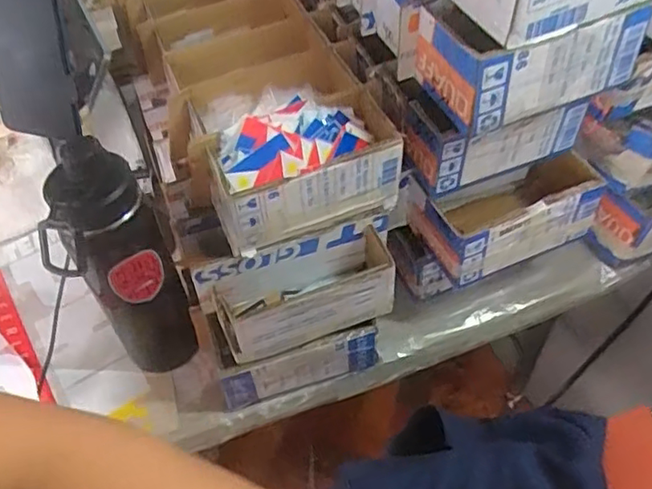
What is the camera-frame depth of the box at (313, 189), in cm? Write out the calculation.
Opposite edges: (212, 200), (402, 140)
Physical size across the view ~ 17.1 cm
Size in pixels = sqrt((402 - 212)**2 + (200 - 140)**2) = 199 px
Focal length ~ 610 px
Depth = focal length * physical size / size in pixels = 610 * 17.1 / 199 = 52.4 cm
